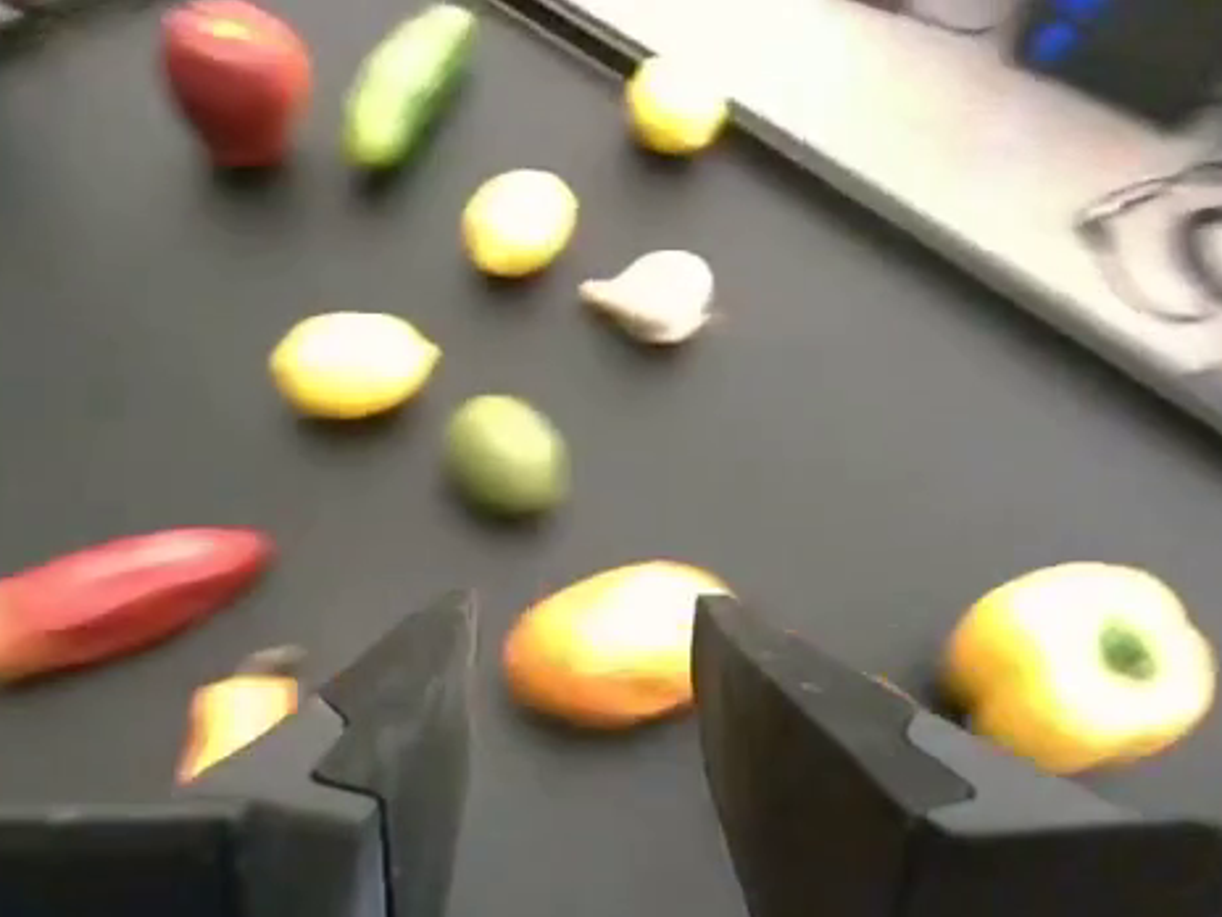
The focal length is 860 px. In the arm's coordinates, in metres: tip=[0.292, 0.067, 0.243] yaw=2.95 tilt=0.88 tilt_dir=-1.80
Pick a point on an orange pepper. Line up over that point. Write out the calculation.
Orange pepper: pixel (617, 644)
Going straight down, the gripper lands at: (513, 856)
Offset right in the picture ≈ 0.037 m
Offset up in the picture ≈ 0.068 m
Picture right, in the arm's axes = (cos(yaw), sin(yaw)) = (cos(2.95), sin(2.95)) = (-0.982, 0.190)
Picture up, in the arm's axes = (-sin(yaw), cos(yaw)) = (-0.190, -0.982)
Move = offset right × picture right + offset up × picture up = 0.037 × (-0.982, 0.190) + 0.068 × (-0.190, -0.982) = (-0.049, -0.060) m
New position = tip + move = (0.292, 0.067) + (-0.049, -0.060) = (0.243, 0.007) m
Length of the move = √((-0.049)² + (-0.060)²) = 0.077 m
Lined up before the move (within 0.02 m)? 0.077 ≥ 0.02, so no
